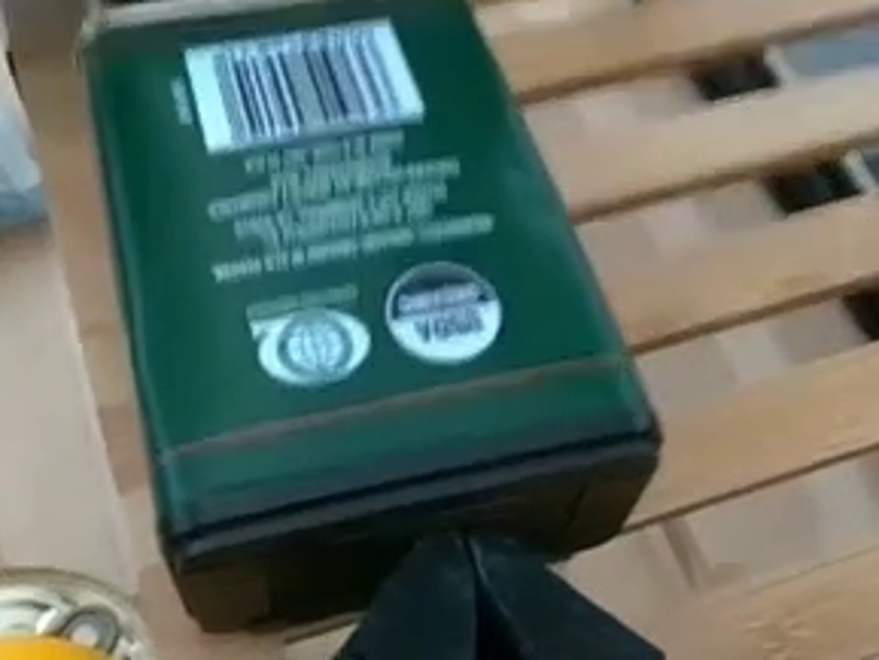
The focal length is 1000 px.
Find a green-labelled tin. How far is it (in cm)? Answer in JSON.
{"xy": [390, 396], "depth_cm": 11.2}
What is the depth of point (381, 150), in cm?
12.6
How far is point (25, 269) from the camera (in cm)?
36.7
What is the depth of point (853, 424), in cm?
15.1
